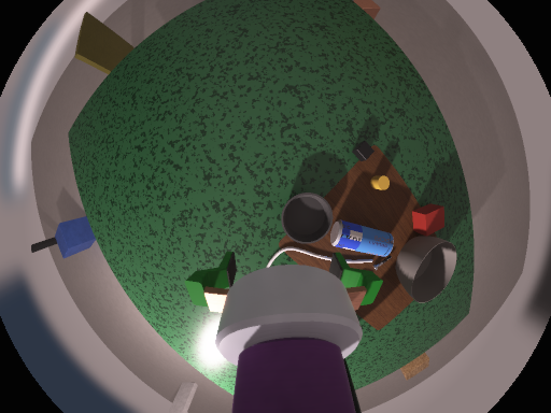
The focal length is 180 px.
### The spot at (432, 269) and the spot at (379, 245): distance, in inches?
9.5 inches

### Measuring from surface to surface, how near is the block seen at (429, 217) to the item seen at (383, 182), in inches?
4.5 inches

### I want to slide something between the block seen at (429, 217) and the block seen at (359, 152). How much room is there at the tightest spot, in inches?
7.1 inches

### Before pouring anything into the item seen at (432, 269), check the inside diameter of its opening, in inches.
6.0 inches

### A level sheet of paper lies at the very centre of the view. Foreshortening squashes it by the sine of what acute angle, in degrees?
82°

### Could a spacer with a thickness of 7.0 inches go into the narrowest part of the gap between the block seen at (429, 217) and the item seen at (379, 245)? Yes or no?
no

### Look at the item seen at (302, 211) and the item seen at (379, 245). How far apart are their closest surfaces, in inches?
0.5 inches

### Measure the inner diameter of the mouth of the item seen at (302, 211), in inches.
3.6 inches

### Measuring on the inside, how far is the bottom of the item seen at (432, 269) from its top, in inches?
3.4 inches

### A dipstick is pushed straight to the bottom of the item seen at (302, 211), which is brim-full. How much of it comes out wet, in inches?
1.1 inches

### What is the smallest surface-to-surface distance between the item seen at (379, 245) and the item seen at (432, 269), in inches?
2.2 inches

